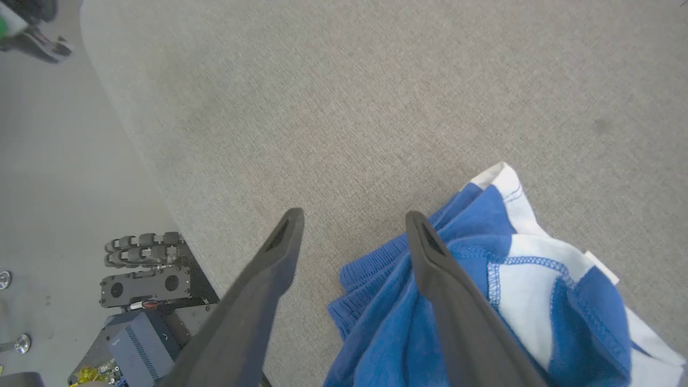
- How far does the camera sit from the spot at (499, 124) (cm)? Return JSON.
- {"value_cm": 19.1}
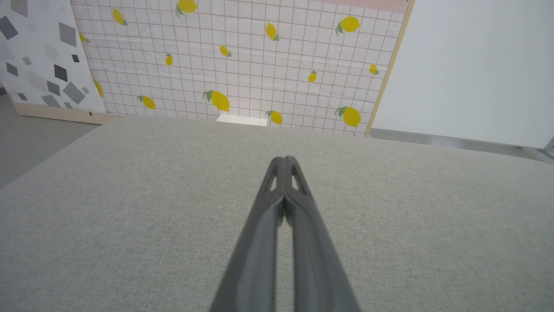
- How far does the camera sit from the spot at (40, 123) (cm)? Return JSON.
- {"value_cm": 101.2}
